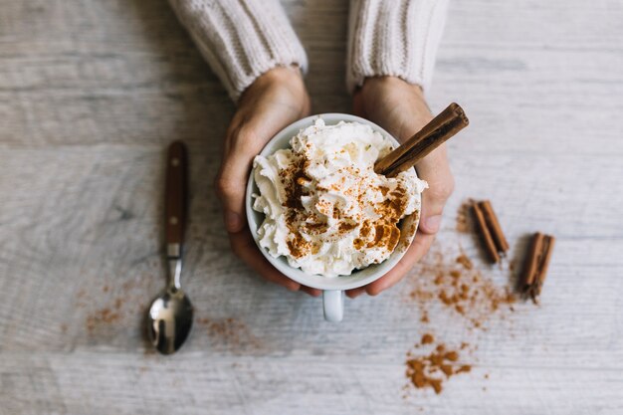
width across the white ceramic mug near (319,281):
10.7 centimetres
the spoon near (173,297) estimated length:
16.4 centimetres
distant one of the white ceramic mug near (319,281), the spoon near (173,297):
The spoon
